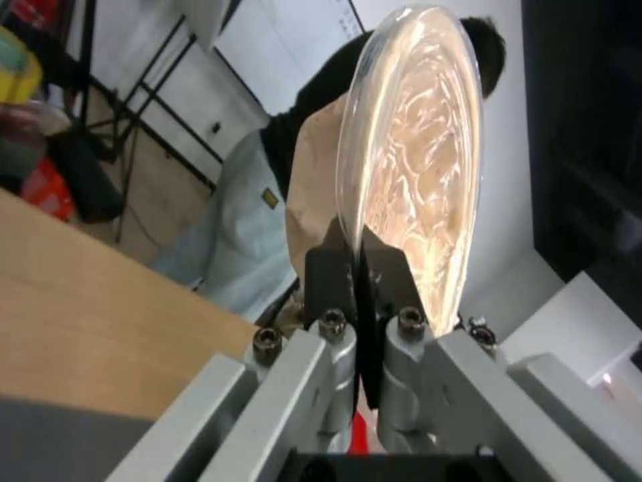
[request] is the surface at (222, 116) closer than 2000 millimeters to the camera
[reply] no
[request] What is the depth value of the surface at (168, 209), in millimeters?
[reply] 2310 millimeters or so.
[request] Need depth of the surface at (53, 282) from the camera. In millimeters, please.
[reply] I'd say 448 millimeters.
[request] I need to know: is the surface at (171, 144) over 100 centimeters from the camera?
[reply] yes
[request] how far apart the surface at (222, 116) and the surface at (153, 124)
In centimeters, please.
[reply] Just about 54.1 centimeters.
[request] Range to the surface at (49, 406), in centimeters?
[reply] 36.7 centimeters, roughly.
